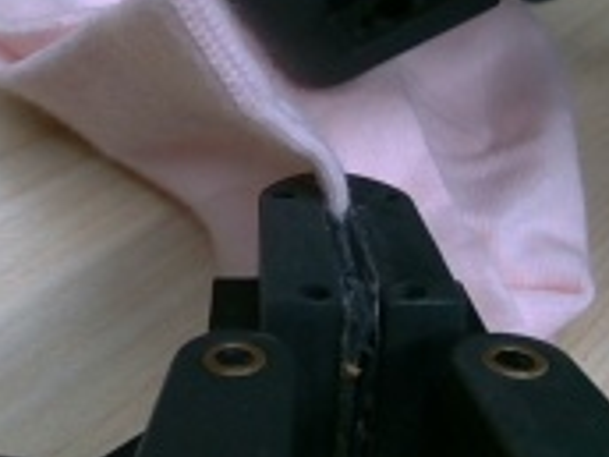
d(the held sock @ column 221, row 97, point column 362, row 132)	32 millimeters
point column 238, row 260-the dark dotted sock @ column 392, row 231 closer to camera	Dark dotted sock not found
